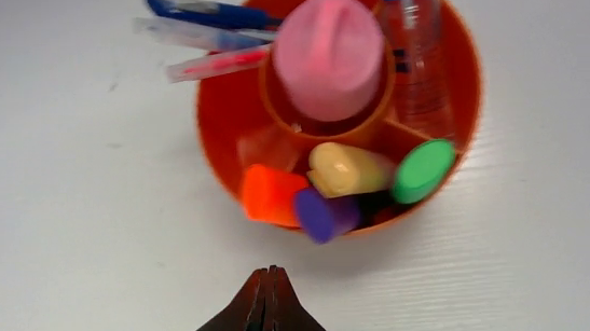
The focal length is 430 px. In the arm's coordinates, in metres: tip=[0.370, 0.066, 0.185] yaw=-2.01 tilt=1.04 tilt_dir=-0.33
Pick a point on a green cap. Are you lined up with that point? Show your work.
Green cap: at (425, 167)
Where the gripper would land if it went straight down: (322, 283)
Gap right in the image ≈ 0.059 m
Gap up in the image ≈ 0.044 m
Image right, in the arm's axes = (cos(yaw), sin(yaw)) = (cos(-2.01), sin(-2.01)) = (-0.425, -0.905)
Image up, in the arm's axes = (-sin(yaw), cos(yaw)) = (0.905, -0.425)
Move = gap right · image right + gap up · image up = 0.059 · (-0.425, -0.905) + 0.044 · (0.905, -0.425) = (0.015, -0.072) m
Target = tip + move = (0.370, 0.066) + (0.015, -0.072) = (0.385, -0.006) m
Length of the move = √(0.015² + (-0.072)²) = 0.074 m
Lined up (within 0.02 m)? 0.074 ≥ 0.02, so no
